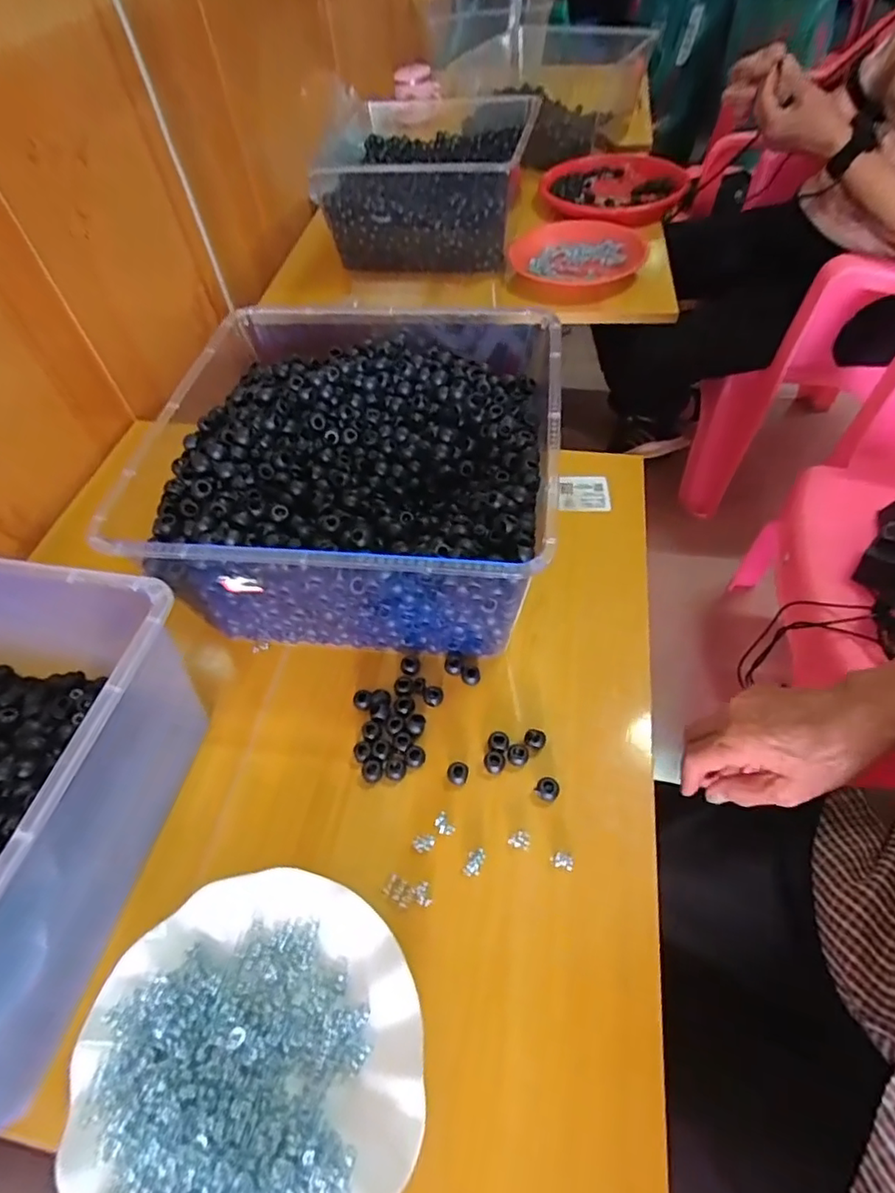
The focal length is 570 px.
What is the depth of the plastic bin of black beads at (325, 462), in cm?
49.1
